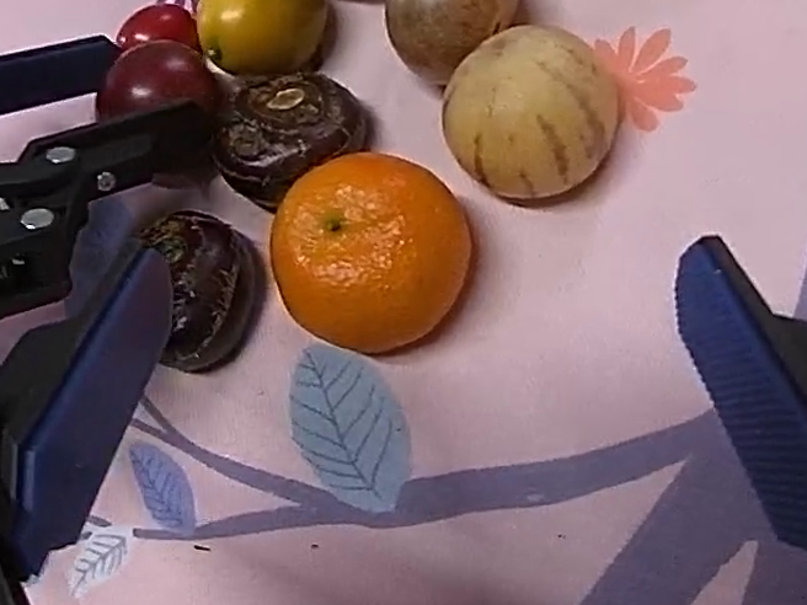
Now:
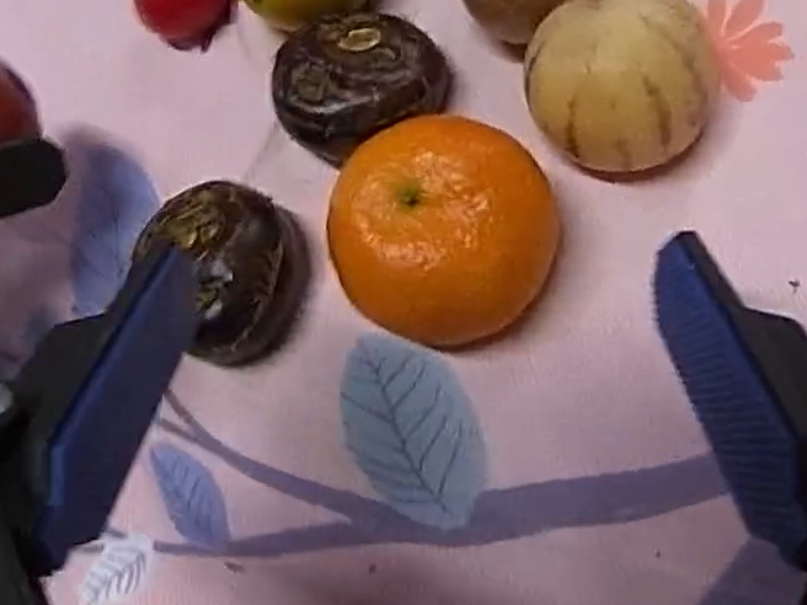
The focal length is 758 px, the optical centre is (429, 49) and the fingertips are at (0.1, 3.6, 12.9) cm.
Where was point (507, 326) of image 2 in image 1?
[425, 335]
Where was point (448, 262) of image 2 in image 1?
[365, 280]
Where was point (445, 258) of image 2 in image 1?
[363, 276]
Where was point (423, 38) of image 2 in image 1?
[344, 93]
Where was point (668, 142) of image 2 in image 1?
[567, 171]
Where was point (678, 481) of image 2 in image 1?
[580, 471]
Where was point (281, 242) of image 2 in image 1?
[236, 263]
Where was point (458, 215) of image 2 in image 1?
[374, 239]
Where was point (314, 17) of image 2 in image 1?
[254, 76]
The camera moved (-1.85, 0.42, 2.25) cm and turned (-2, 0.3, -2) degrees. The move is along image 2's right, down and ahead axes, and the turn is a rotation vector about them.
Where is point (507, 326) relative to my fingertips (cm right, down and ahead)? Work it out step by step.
In image 1: (425, 335)
Lens distortion: small
With the camera's turn undone = (425, 335) rotated by (2, -0.3, 2) degrees = (412, 305)
Parallax in x = 412 - 507 = -95 px
Pixels from centre = 412 - 429 = -17 px
Depth = (focal length × move right - pixels from centre × move ahead) / parallax = (758 × (-1.85) - (-17) × 2.25) / (-95) = (-1402.3 - (-38.25)) / (-95) = -1364.05 / (-95) = 14.4 cm
Right of the camera ≈ 1.6 cm
Down from the camera ≈ 5.5 cm
Offset = (right, down, depth) - fingertips = (1.6, 5.5, 14.4) - (0.1, 3.6, 12.9) = (1.5, 1.9, 1.5) cm
If I closed now, would that point be between the fingertips? no
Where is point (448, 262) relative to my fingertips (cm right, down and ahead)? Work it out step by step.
In image 1: (365, 280)
Lens distortion: small
With the camera's turn undone = (365, 280) rotated by (2, -0.3, 2) degrees = (354, 249)
Parallax in x = 354 - 448 = -94 px
Pixels from centre = 354 - 429 = -75 px
Depth = (focal length × move right - pixels from centre × move ahead) / parallax = (758 × (-1.85) - (-75) × 2.25) / (-94) = (-1402.3 - (-168.75)) / (-94) = -1233.55 / (-94) = 13.1 cm
Right of the camera = (x - centre x) × depth / focal length = (448 - 429) × 13.1 / 758 = 0.3 cm
Down from the camera = (y - centre y) × depth / focal length = (262 - 49) × 13.1 / 758 = 3.7 cm
Offset = (right, down, depth) - fingertips = (0.3, 3.7, 13.1) - (0.1, 3.6, 12.9) = (0.2, 0.1, 0.2) cm
If I closed now, would that point be between the fingertips? yes
